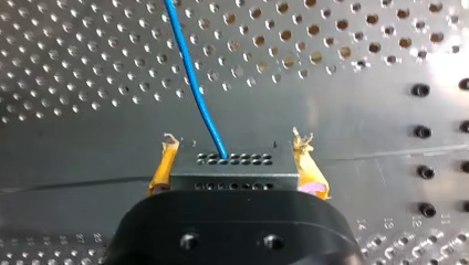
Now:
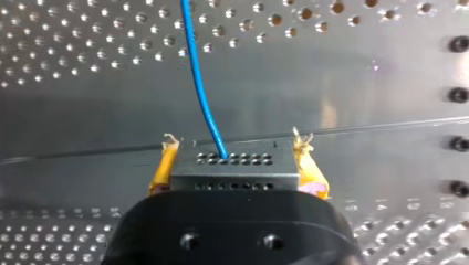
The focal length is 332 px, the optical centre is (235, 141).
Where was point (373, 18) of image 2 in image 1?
[347, 67]
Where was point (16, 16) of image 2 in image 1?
[16, 57]
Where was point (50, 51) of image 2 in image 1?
[50, 90]
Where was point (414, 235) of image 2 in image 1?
[390, 250]
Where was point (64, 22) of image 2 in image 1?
[65, 64]
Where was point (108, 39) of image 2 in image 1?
[109, 79]
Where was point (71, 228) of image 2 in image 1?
[73, 252]
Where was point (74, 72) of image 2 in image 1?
[75, 109]
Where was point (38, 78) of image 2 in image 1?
[38, 115]
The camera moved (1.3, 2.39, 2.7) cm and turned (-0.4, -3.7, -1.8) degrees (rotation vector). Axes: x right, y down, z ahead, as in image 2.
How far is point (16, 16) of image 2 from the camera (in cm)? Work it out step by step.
In image 1: (16, 57)
Lens distortion: small
Corrected for the turn = (16, 57) rotated by (0.4, 3.7, 1.8) degrees = (48, 52)
Disparity in y = 52 - 16 = 36 px
Pixels from centre = 52 - 141 = -89 px
Depth = (focal length * move down - pixels from centre * move ahead) / disparity = (332 * 2.39 - (-89) * 2.7) / 36 = (793.48 - (-240.3)) / 36 = 1033.78 / 36 = 28.7 cm
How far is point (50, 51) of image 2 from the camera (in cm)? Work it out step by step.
In image 1: (50, 90)
Lens distortion: small
Corrected for the turn = (50, 90) rotated by (0.4, 3.7, 1.8) degrees = (79, 84)
Disparity in y = 84 - 51 = 33 px
Pixels from centre = 84 - 141 = -57 px
Depth = (focal length * move down - pixels from centre * move ahead) / disparity = (332 * 2.39 - (-57) * 2.7) / 33 = (793.48 - (-153.9)) / 33 = 947.38 / 33 = 28.7 cm
